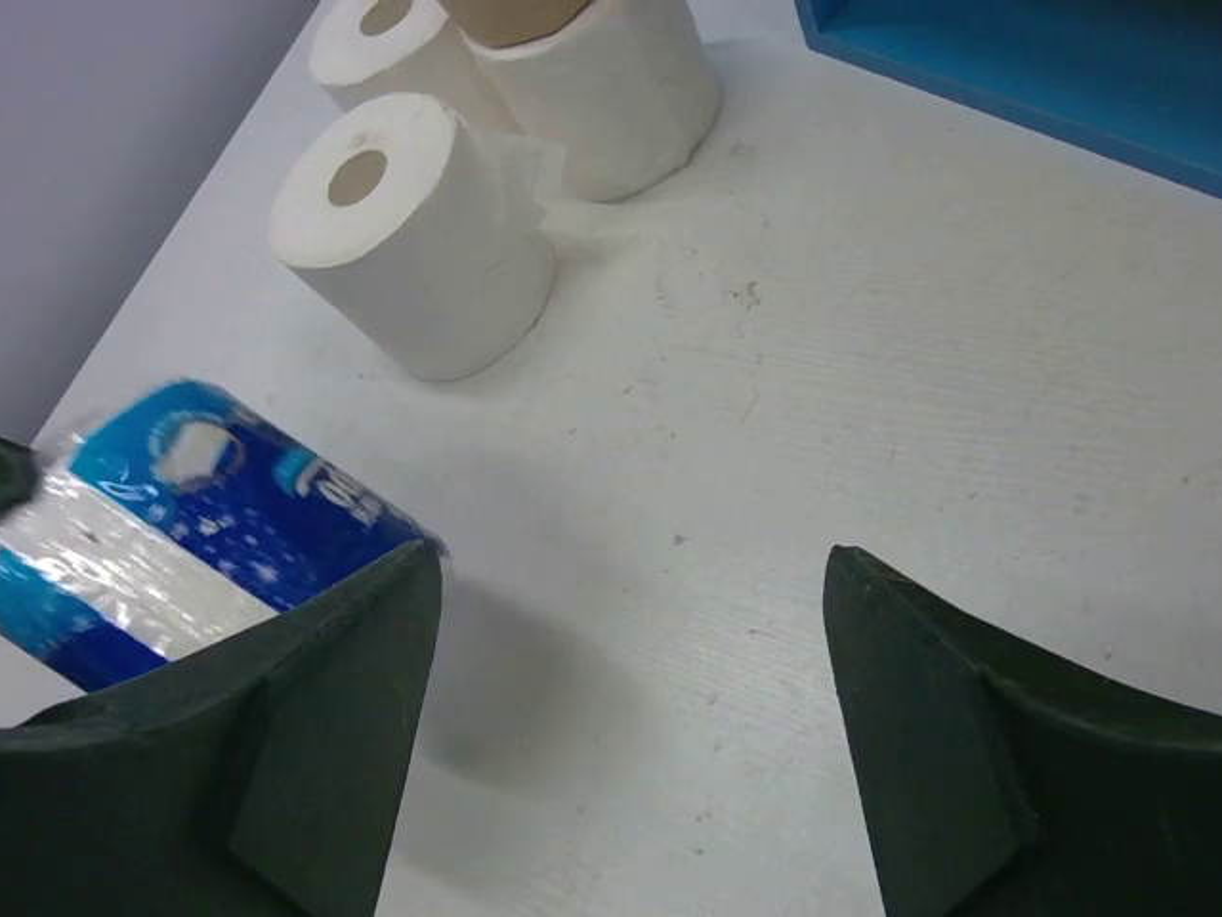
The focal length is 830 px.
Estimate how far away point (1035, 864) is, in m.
0.070
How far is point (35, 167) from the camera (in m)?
0.617
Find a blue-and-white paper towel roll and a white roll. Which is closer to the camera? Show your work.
Blue-and-white paper towel roll: at (189, 526), depth ≈ 24.6 cm
White roll: at (610, 86), depth ≈ 40.8 cm
Compare the depths: 24.6 < 40.8
Closer to the camera: blue-and-white paper towel roll
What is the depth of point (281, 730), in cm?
8.4
